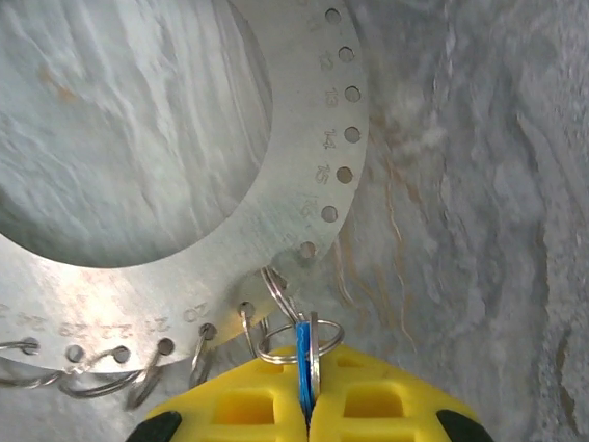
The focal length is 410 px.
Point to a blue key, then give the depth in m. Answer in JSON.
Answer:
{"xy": [303, 363], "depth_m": 0.076}

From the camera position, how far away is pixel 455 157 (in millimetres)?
135

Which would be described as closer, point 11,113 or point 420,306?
point 11,113

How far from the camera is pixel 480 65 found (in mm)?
135

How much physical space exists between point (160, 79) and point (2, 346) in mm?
86

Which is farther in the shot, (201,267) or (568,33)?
(568,33)

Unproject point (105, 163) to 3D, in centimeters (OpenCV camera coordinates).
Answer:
(-5.5, -1.7, 11.8)

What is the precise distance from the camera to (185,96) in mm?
121

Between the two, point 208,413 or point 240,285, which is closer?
point 208,413

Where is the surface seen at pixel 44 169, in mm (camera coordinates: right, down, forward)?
(-71, -15, 116)

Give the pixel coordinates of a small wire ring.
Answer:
(284, 359)

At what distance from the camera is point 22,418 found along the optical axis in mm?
118

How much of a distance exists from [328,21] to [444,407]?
112 mm

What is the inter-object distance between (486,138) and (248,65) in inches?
3.28

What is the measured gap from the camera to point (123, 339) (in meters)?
0.12

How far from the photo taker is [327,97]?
0.414 ft

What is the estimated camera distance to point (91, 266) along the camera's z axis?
11.9 cm

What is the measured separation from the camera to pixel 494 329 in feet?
0.46

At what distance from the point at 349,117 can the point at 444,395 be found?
0.283 ft
